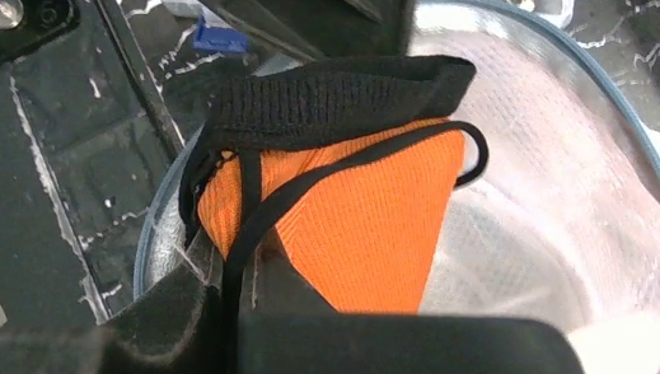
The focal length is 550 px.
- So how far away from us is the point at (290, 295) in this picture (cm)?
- It's about 9 cm away.
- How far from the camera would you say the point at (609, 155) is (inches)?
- The point at (609, 155) sits about 7 in away.
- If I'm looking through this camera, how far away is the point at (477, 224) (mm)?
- Its depth is about 201 mm.
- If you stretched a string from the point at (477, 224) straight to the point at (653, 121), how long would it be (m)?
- They're about 0.14 m apart.
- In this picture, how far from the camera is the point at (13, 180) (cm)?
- Its depth is about 28 cm.
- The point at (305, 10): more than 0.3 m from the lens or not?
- No.
